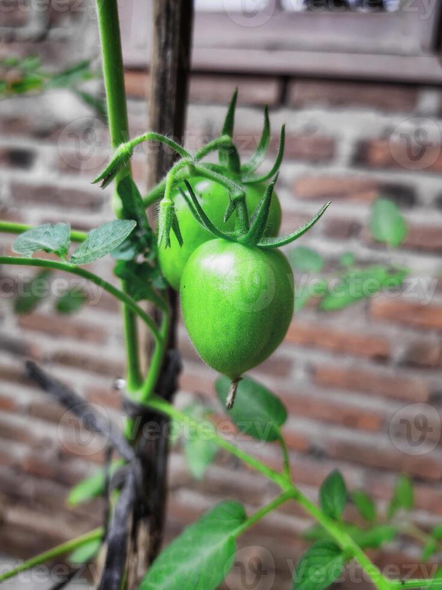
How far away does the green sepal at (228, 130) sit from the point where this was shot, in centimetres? 27.5
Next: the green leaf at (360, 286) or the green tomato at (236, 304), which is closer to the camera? green tomato
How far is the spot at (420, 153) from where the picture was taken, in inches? 22.1
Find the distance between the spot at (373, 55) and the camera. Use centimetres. 55.0
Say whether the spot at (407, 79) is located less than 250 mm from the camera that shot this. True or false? false
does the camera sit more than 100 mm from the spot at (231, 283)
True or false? true
